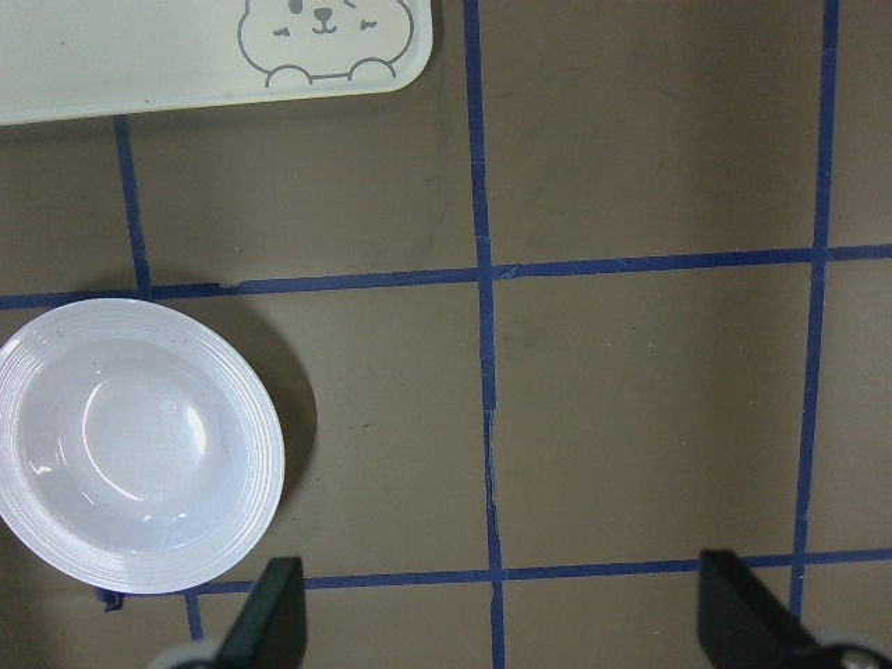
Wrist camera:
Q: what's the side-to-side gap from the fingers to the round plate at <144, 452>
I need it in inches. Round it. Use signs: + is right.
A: -10
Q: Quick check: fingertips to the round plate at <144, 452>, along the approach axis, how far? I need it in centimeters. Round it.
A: 32
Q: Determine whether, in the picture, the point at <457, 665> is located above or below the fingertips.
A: below
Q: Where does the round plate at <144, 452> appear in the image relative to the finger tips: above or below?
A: above
